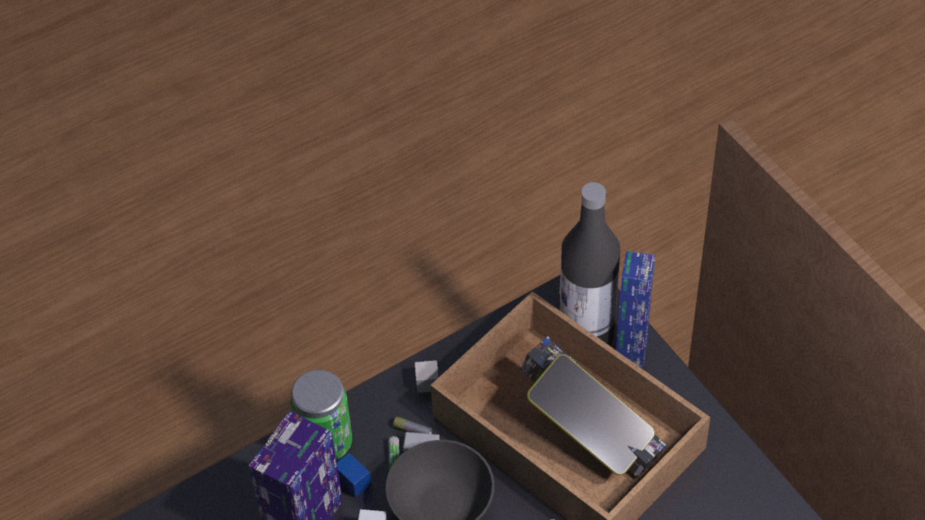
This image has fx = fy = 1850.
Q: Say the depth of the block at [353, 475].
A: 2.37 metres
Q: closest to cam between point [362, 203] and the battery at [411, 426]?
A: the battery at [411, 426]
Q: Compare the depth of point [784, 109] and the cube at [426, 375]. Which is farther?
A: point [784, 109]
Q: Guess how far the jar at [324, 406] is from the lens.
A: 2.32 metres
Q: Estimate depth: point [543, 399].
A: 2.34 metres
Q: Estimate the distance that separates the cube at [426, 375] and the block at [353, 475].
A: 0.18 metres
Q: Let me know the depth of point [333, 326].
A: 3.69 metres
